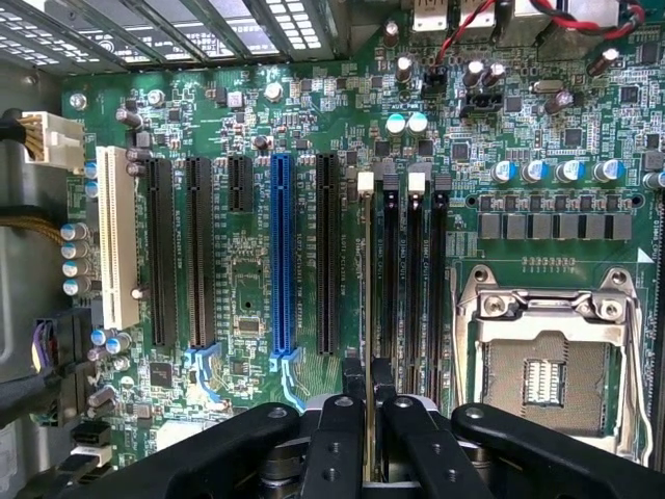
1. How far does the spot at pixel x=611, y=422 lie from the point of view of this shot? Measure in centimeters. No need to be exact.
18 centimeters.
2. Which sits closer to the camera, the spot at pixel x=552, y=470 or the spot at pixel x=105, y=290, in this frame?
The spot at pixel x=552, y=470.
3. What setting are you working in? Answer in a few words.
Inside an open computer case
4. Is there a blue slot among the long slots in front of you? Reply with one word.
Yes
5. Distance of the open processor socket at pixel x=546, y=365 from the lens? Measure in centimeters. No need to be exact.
18 centimeters.
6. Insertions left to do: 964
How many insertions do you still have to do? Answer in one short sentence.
I have 964 insertions left to do.
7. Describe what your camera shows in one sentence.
Black gripper fingers hold a thin upright board above a green motherboard that has several expansion slots on the left and a processor socket on the right.
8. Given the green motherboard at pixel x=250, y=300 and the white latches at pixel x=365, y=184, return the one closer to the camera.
The white latches.
